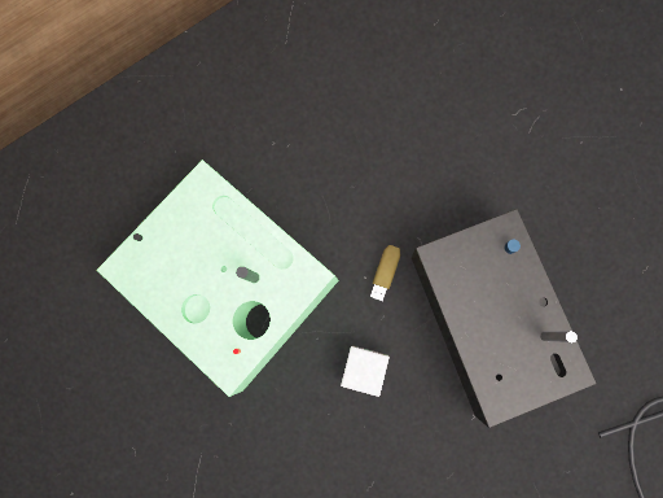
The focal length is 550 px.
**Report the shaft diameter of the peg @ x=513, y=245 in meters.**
0.010

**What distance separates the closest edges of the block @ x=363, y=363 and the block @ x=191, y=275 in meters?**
0.049

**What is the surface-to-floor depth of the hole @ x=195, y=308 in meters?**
0.009

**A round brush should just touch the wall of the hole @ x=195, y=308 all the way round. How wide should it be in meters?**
0.024

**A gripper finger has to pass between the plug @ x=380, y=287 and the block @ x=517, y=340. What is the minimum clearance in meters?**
0.010

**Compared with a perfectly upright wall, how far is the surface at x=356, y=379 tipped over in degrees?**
90

